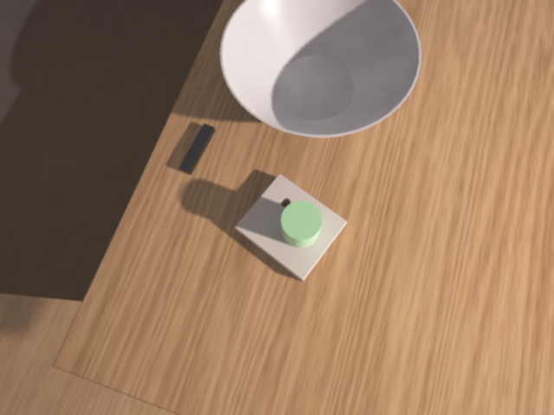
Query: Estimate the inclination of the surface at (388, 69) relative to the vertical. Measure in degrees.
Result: 42°
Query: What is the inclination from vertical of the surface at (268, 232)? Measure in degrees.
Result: 90°
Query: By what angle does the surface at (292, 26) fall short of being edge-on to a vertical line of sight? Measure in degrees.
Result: 44°
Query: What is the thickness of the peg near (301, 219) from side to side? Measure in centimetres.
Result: 3.7 centimeters
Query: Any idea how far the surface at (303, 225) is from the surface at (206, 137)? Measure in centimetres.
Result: 16.0 centimeters
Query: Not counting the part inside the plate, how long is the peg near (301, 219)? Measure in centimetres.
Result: 3.6 centimeters
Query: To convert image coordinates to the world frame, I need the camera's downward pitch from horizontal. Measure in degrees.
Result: 72°
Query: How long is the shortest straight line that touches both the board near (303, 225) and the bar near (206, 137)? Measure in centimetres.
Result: 8.0 centimeters
